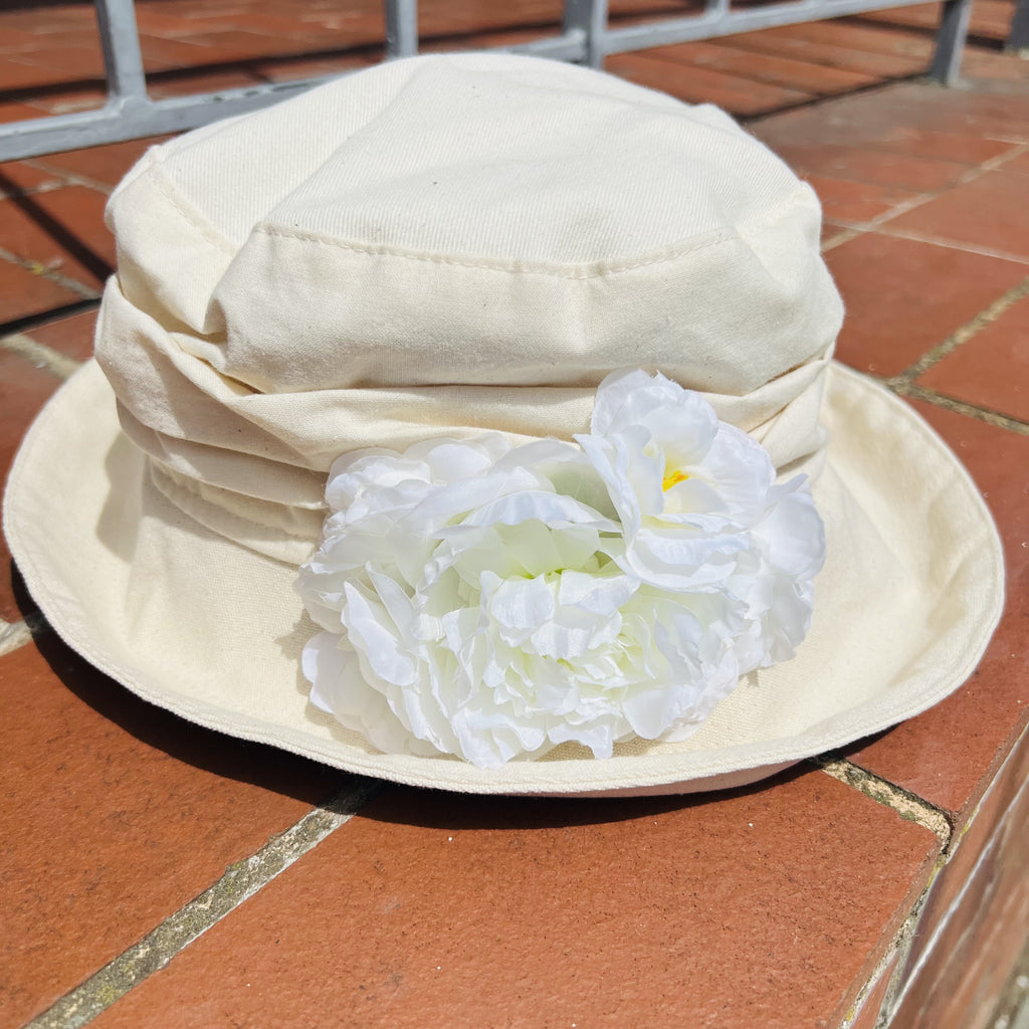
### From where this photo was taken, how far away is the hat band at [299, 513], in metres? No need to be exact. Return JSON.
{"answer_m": 0.41}

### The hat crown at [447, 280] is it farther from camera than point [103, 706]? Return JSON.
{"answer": false}

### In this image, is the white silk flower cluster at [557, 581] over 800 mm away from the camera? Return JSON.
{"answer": false}

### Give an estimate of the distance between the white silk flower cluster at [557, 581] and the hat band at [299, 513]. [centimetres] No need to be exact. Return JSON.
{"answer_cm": 8}

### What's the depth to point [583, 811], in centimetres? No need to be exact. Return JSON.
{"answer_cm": 41}

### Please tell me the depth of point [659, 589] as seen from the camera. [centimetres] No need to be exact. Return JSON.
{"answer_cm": 37}

